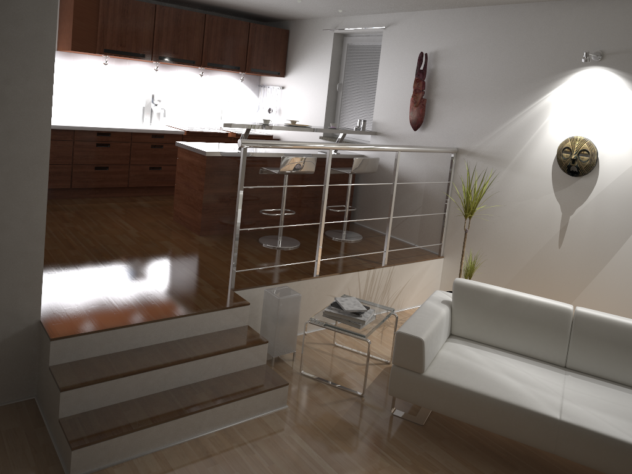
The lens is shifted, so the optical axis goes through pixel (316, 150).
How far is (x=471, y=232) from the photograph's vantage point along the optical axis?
16.2 feet

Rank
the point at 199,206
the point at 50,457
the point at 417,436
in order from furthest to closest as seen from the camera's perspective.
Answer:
1. the point at 199,206
2. the point at 417,436
3. the point at 50,457

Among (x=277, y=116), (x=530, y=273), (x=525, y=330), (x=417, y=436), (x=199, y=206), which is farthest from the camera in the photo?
(x=277, y=116)

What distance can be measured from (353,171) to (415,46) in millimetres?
1446

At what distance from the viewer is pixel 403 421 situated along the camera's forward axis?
3.18 meters

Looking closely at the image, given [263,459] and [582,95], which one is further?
[582,95]

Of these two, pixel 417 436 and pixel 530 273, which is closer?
pixel 417 436

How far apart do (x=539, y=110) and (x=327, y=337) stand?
250cm

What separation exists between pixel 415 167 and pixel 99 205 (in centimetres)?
334

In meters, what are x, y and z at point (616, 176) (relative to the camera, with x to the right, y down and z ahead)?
(2.20, 0.19, 3.95)

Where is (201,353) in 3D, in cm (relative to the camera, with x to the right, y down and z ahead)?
(-66, 117, 313)

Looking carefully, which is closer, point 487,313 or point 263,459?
point 263,459

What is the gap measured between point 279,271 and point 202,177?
4.13 ft

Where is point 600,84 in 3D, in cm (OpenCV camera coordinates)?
(213, -49, 405)

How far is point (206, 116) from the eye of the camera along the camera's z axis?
24.2ft

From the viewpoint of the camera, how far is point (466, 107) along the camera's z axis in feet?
16.4

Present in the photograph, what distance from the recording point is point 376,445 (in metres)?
2.93

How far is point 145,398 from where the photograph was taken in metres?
2.89

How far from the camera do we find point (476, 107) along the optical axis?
4906 mm

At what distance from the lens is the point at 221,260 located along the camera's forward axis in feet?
14.2

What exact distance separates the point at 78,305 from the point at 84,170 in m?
2.96

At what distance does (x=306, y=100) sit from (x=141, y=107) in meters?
2.04

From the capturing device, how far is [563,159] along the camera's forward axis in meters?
4.21
